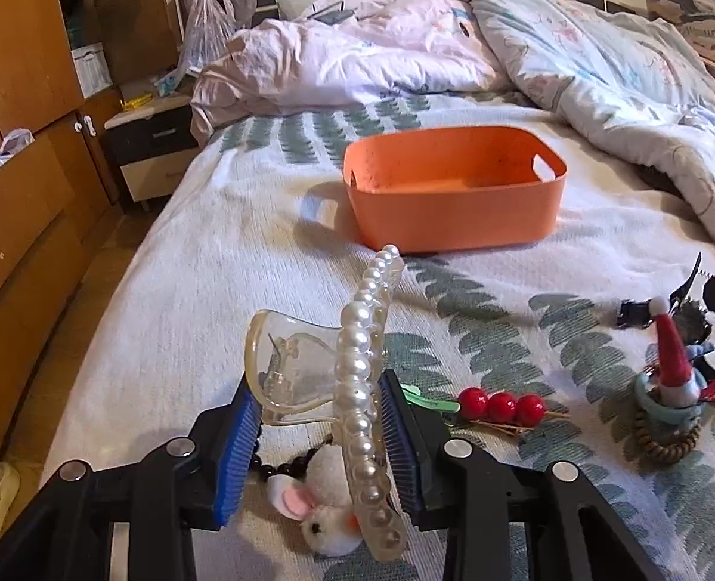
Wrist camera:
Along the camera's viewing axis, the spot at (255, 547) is 14 cm out.
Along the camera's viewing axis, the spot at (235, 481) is 7 cm out.
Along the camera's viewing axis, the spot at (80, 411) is 21 cm out.
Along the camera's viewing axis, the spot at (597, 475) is 16 cm out.
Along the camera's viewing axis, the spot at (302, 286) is 29 cm out.
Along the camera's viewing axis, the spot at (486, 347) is 24 cm out.
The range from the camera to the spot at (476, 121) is 57 cm.
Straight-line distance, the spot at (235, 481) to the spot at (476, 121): 64 cm.
